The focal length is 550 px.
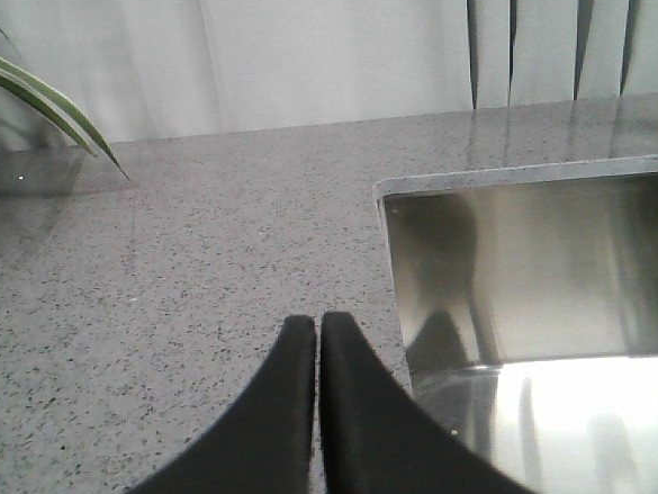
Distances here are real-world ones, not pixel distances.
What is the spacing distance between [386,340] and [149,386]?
4.55 inches

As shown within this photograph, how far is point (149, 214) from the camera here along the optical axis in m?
0.44

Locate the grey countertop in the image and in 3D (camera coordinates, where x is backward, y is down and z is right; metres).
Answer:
(171, 267), at (-0.359, 0.013, -0.103)

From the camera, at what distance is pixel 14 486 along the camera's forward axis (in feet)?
0.72

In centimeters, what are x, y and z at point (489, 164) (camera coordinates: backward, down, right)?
(-47.1, -6.9, 13.5)

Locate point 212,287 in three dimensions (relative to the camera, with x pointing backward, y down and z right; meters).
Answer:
(-0.333, 0.025, -0.071)

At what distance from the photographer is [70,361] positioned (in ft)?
0.93

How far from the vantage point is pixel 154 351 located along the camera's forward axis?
0.28 metres

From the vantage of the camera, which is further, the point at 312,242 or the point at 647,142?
the point at 647,142

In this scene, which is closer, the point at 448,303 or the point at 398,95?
the point at 448,303

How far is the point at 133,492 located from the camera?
0.06 meters

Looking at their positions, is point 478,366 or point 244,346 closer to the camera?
point 244,346

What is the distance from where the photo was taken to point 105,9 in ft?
1.79

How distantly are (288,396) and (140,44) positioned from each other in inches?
22.26

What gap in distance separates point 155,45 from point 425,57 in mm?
281

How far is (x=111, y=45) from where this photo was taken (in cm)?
56.4

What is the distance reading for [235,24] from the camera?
555 millimetres

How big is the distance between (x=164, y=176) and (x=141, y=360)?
268 mm
